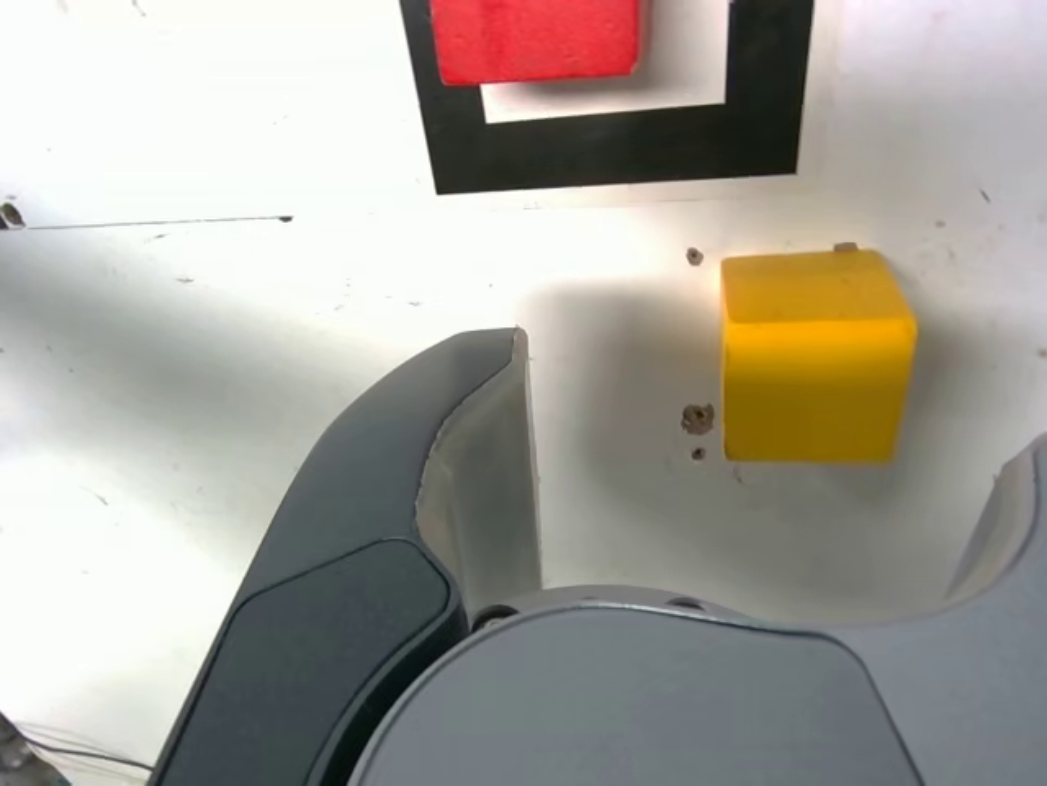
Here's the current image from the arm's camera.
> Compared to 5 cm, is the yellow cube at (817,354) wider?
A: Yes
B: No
B
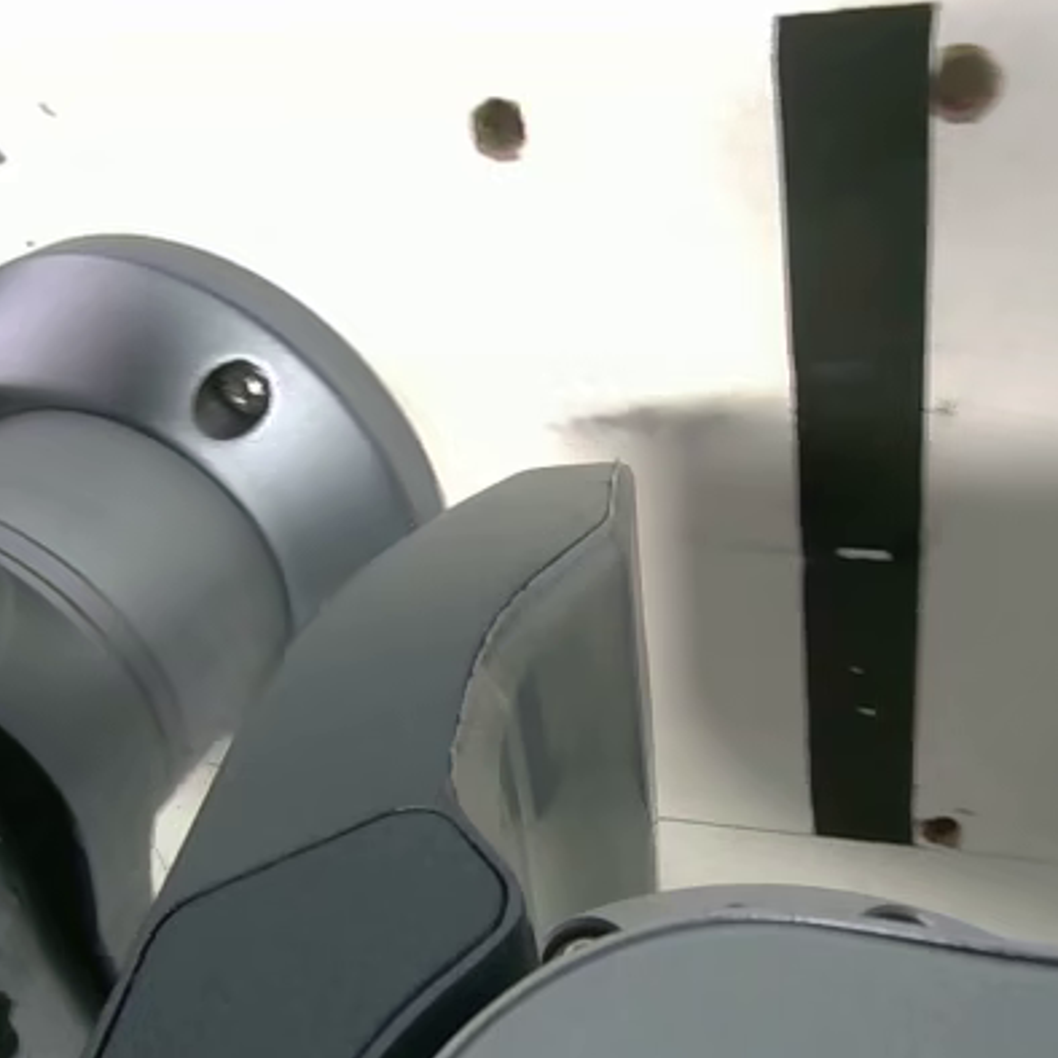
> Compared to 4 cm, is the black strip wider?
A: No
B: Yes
A
